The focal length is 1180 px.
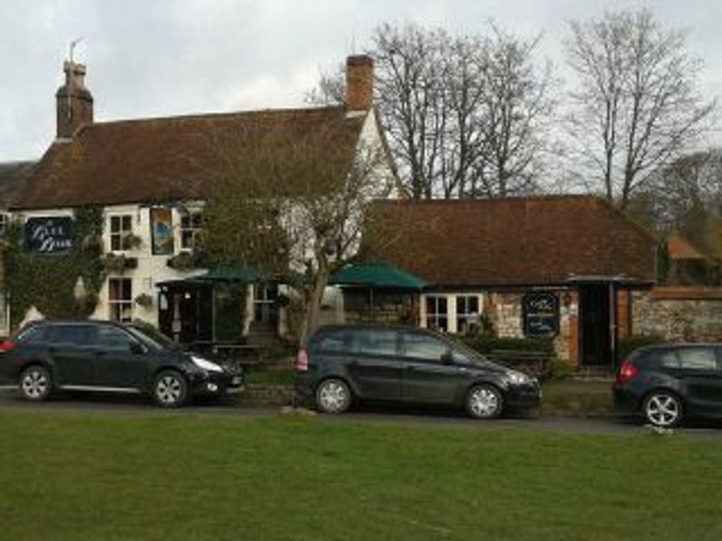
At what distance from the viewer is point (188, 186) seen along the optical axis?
33.4m

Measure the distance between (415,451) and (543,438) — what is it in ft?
8.43

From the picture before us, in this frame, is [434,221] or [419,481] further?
[434,221]

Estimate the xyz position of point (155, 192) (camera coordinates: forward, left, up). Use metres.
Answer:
(34.09, 5.93, 2.25)

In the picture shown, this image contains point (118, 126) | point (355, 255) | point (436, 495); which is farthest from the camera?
point (118, 126)

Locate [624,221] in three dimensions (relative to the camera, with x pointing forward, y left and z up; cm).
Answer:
(3178, -708, 132)

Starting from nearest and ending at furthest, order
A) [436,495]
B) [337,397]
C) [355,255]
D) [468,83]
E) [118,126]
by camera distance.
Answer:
[436,495] < [337,397] < [355,255] < [118,126] < [468,83]

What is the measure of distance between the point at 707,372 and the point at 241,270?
11.1 m

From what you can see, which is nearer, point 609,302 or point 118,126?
point 609,302

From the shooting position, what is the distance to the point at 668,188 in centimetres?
4956

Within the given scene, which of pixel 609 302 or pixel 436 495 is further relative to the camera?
pixel 609 302

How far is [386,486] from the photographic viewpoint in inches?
450

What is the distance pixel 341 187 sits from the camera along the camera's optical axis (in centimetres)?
2547

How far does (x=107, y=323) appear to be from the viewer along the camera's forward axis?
22.4m

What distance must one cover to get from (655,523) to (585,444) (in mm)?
5632

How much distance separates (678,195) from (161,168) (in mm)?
25040

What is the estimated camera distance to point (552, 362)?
2777cm

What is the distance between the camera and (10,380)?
22938mm

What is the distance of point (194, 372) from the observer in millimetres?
21781

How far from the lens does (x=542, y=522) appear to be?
32.0ft

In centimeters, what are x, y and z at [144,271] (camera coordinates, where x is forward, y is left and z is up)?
(3409, 624, -4)

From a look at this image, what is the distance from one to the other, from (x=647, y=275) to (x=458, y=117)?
69.7ft

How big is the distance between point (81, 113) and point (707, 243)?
23569mm
